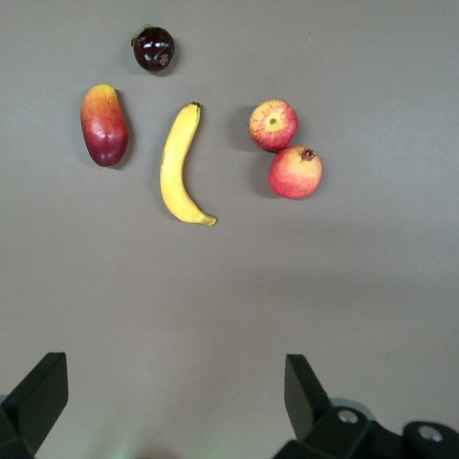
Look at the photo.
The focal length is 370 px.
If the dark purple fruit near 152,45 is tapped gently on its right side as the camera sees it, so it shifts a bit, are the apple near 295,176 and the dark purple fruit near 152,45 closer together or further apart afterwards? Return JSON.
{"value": "further apart"}
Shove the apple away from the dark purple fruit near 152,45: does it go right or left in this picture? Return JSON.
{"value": "right"}
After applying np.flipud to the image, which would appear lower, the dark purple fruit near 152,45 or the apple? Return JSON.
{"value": "the dark purple fruit"}
